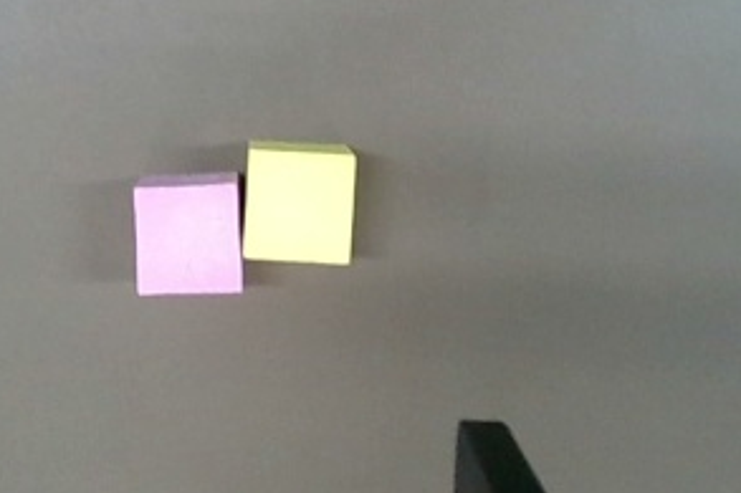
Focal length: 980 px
If the yellow block located at (x=302, y=183) were moved to the other side of the pink block located at (x=188, y=216), which way would it travel in the picture, left or right?
Left.
In a mirror-image copy of this photo, is the yellow block located at (x=302, y=183) to the left or right of the pink block located at (x=188, y=216)?
Left.
